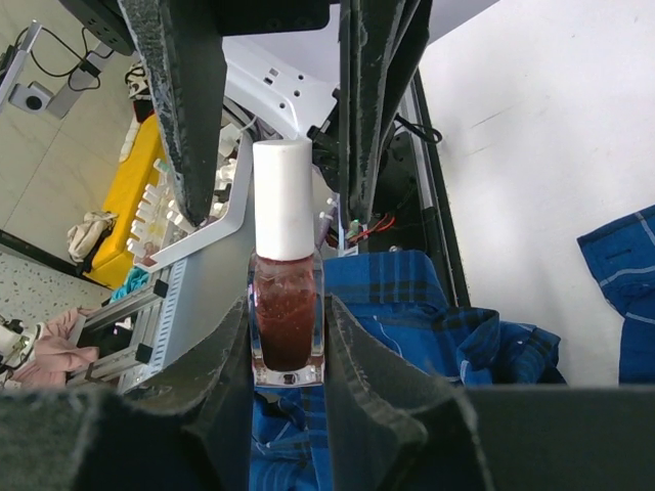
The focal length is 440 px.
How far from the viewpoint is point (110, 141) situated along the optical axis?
2853mm

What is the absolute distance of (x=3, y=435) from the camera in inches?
1.16

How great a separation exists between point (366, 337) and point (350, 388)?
26 millimetres

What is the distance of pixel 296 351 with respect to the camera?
11.5 centimetres

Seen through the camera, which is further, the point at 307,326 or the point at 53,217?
the point at 53,217

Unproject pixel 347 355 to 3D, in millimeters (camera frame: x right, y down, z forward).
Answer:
(4, 23, 92)

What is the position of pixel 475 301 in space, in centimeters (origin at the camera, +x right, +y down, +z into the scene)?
(13.2, 5.0, 40.7)

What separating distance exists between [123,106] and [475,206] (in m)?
3.159

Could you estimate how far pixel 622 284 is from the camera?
0.335m

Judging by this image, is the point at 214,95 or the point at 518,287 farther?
the point at 518,287

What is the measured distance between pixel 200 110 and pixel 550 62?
1.624 feet

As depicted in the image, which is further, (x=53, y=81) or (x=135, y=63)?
(x=135, y=63)

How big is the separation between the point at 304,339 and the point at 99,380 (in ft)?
2.511

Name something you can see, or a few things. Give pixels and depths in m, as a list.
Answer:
- polish bottle [285, 333]: 0.113 m

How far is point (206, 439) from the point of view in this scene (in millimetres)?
54

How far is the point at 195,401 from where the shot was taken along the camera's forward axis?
0.061 meters

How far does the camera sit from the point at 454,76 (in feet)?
1.923

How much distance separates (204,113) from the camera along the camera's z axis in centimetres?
12.3
